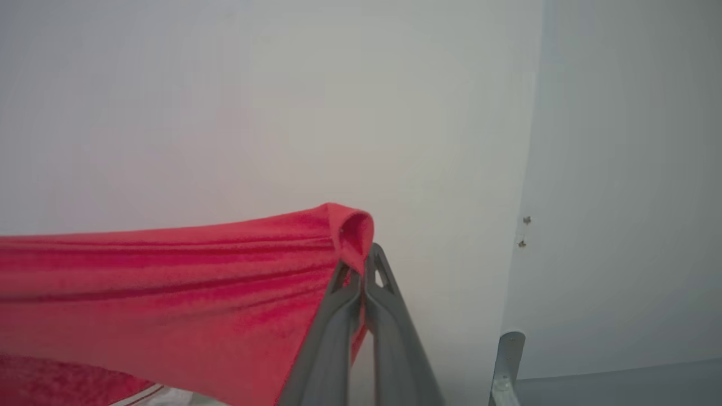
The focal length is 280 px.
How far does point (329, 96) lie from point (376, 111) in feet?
0.151

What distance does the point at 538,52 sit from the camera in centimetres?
24.2

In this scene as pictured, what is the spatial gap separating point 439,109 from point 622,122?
193 mm

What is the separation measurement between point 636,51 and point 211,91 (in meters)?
0.415

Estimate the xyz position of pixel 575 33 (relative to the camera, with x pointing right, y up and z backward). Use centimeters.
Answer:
(19.0, 16.9, -23.7)

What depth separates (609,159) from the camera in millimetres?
316

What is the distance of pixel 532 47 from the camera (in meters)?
0.245

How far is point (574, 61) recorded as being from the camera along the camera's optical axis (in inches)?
9.66

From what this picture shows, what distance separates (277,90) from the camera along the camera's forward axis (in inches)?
10.54

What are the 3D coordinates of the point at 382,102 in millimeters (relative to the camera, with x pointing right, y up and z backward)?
(20, 113, -258)

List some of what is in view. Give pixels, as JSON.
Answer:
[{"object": "garment", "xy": [170, 282]}]

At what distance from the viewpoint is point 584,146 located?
30.2 centimetres

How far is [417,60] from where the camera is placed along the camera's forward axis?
0.247m

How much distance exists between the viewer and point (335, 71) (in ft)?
0.809

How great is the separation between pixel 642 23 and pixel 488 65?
0.466ft
